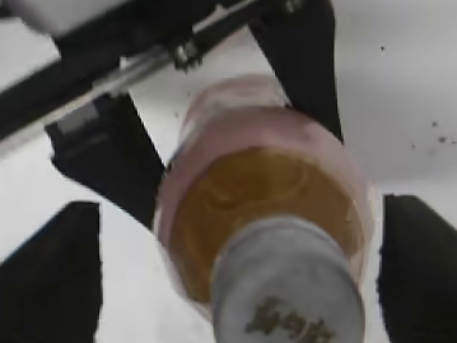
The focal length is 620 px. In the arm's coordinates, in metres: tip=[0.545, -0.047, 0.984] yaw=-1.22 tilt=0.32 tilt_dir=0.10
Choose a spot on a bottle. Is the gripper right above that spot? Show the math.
Bottle: pixel (266, 184)
Where the gripper would land: (245, 246)
Error right in the picture ≈ 0.008 m
Error up in the picture ≈ 0.007 m
Picture right, in the arm's axes = (cos(yaw), sin(yaw)) = (cos(-1.22), sin(-1.22)) = (0.344, -0.939)
Picture up, in the arm's axes = (-sin(yaw), cos(yaw)) = (0.939, 0.344)
Move = error right × picture right + error up × picture up = 0.008 × (0.344, -0.939) + 0.007 × (0.939, 0.344) = (0.009, -0.005) m
Goal = tip + move = (0.545, -0.047) + (0.009, -0.005) = (0.554, -0.052) m
Distance to move = √(0.009² + (-0.005)²) = 0.010 m
Lined up (within 0.02 m)? 0.010 < 0.02, so yes
